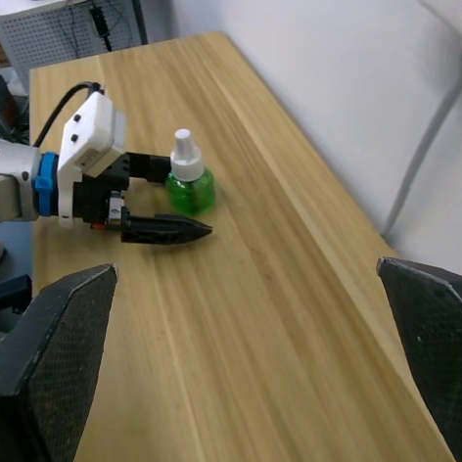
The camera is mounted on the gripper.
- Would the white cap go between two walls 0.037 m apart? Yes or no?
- Yes
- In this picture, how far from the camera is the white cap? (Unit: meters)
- Looks like 0.330 m.
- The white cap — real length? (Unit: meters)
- I'd put the white cap at 0.044 m.
